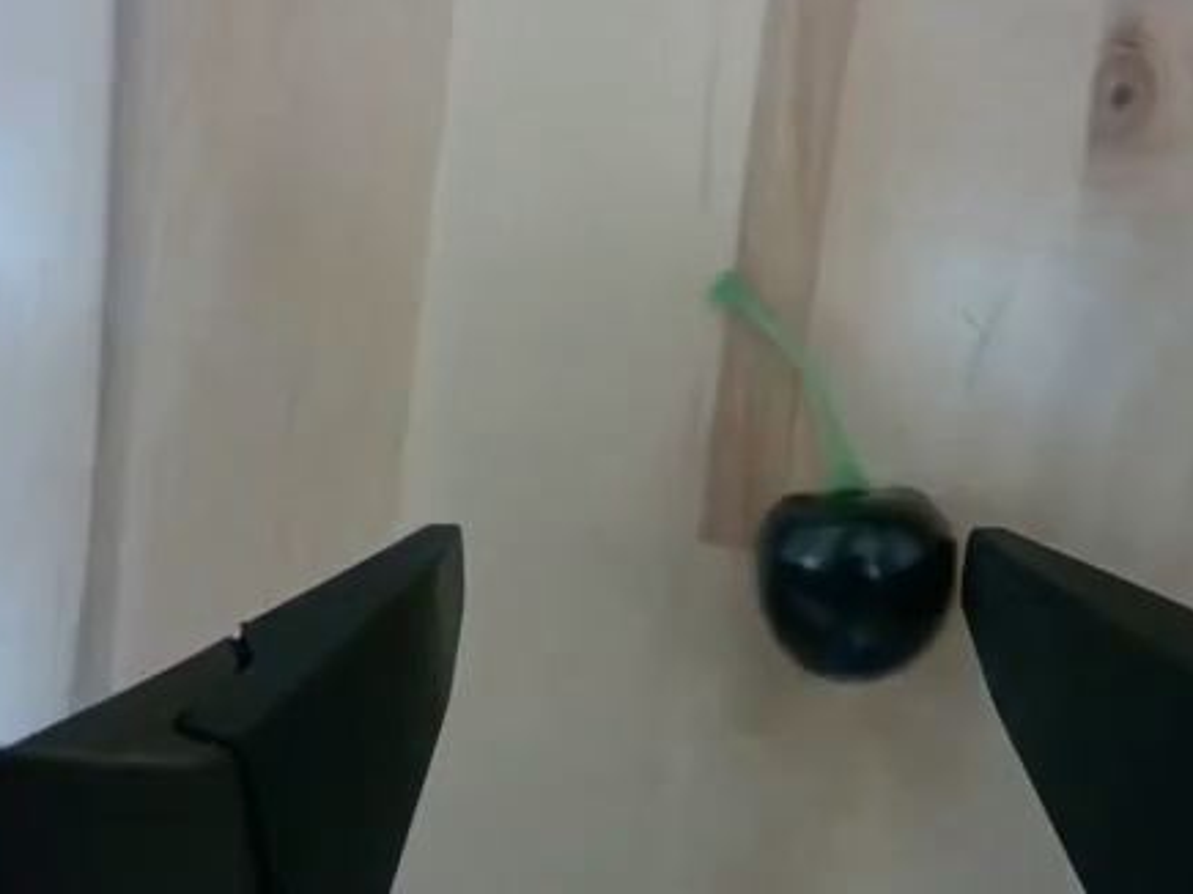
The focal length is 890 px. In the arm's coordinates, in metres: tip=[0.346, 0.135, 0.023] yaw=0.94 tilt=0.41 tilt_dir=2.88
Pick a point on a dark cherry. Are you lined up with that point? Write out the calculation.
Dark cherry: pixel (854, 580)
Spot straight below the gripper: (725, 547)
Gap right in the picture ~ 0.017 m
Gap up in the picture ~ -0.001 m
Picture right, in the arm's axes = (cos(yaw), sin(yaw)) = (cos(0.94), sin(0.94)) = (0.590, 0.808)
Picture up, in the arm's axes = (-sin(yaw), cos(yaw)) = (-0.808, 0.590)
Move = gap right * picture right + gap up * picture up = 0.017 * (0.590, 0.808) + (-0.001) * (-0.808, 0.590) = (0.011, 0.013) m
Goal = tip + move = (0.346, 0.135) + (0.011, 0.013) = (0.357, 0.148) m
Distance to move = sqrt(0.011**2 + 0.013**2) = 0.017 m
Lined up (within 0.02 m)? 0.017 < 0.02, so yes
